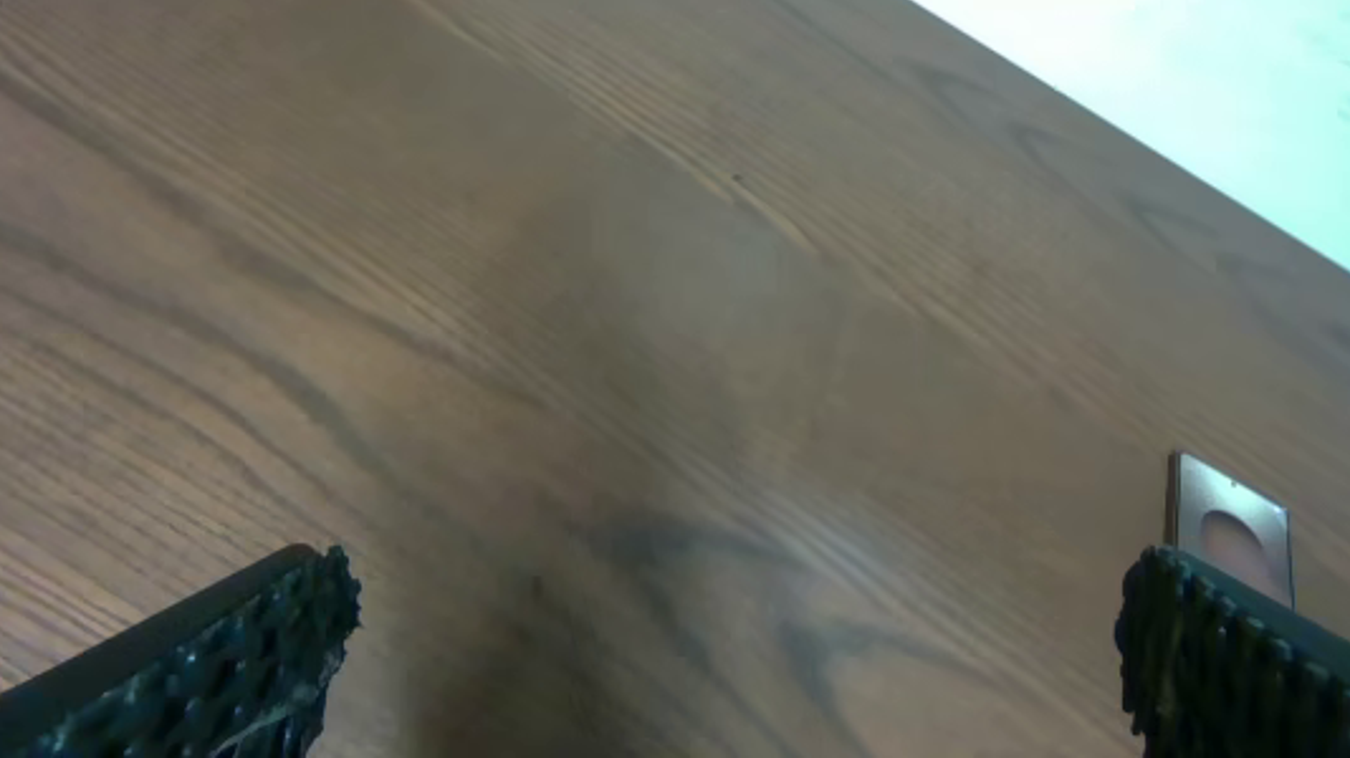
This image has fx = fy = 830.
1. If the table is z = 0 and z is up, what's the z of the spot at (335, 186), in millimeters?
0
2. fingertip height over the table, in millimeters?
245
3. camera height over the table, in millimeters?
336
